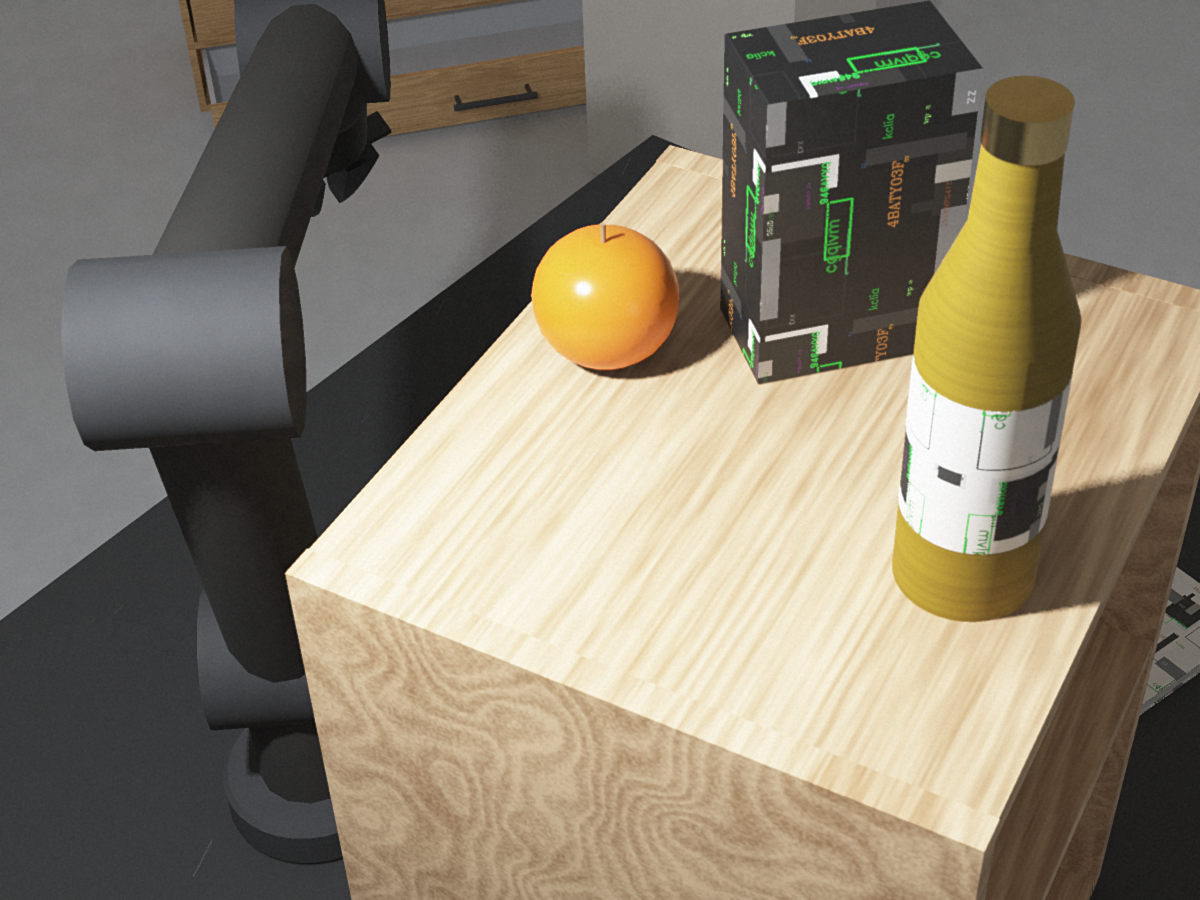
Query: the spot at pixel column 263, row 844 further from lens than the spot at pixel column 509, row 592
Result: Yep
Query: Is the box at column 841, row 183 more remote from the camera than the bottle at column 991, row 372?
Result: Yep
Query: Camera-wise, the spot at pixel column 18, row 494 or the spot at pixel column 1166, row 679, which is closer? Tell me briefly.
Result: I'd say the spot at pixel column 1166, row 679.
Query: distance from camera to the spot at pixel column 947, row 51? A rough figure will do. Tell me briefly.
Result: 822 mm from the camera.
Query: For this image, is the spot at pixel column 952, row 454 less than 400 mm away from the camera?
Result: Nope
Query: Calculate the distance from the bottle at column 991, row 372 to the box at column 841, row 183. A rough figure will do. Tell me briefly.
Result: Looks like 167 mm.
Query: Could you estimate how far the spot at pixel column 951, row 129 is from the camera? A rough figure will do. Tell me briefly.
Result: 830 mm or so.
